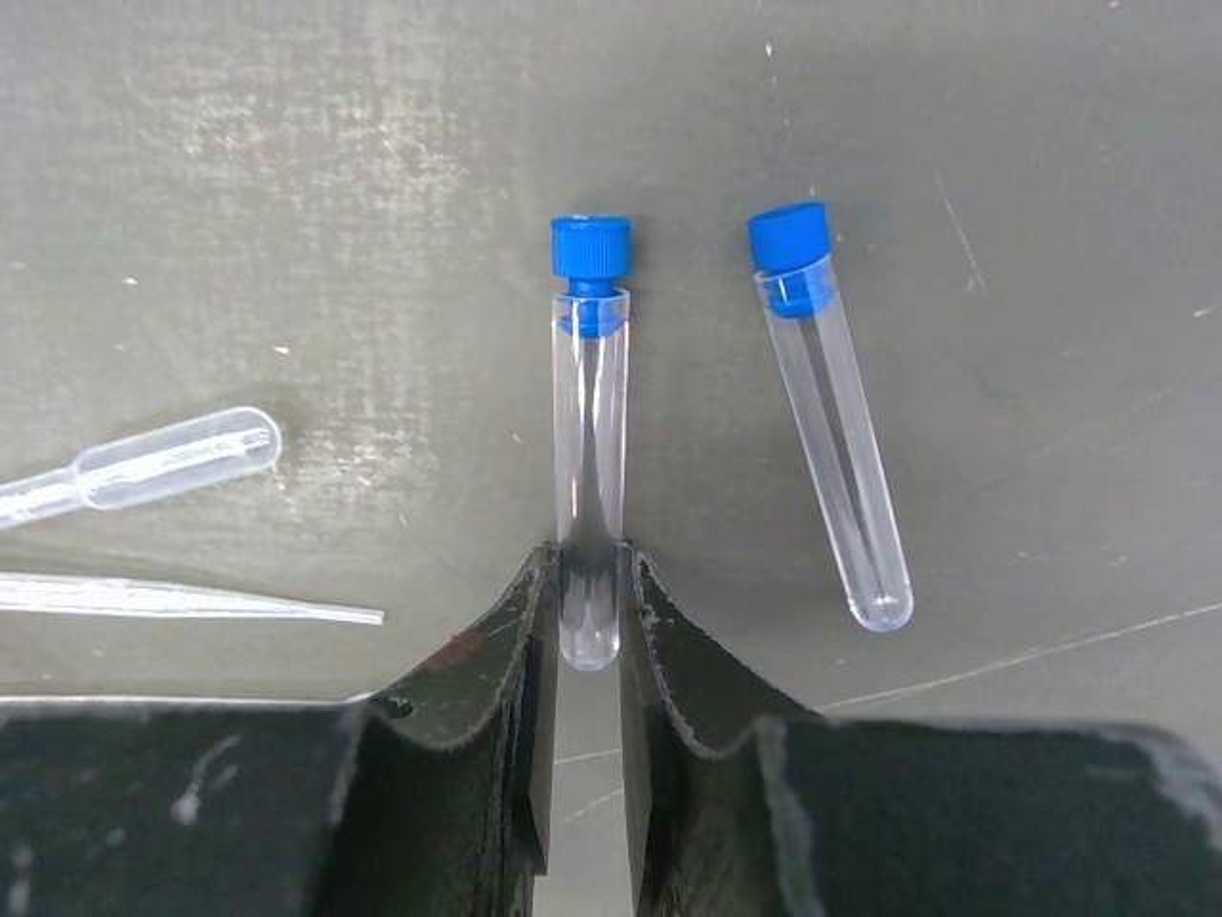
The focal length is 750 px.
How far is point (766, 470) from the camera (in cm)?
14.5
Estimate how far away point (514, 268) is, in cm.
13.1
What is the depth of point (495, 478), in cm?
14.5
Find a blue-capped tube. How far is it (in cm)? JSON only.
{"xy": [592, 247], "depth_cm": 12.0}
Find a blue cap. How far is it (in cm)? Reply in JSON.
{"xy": [791, 237], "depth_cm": 12.0}
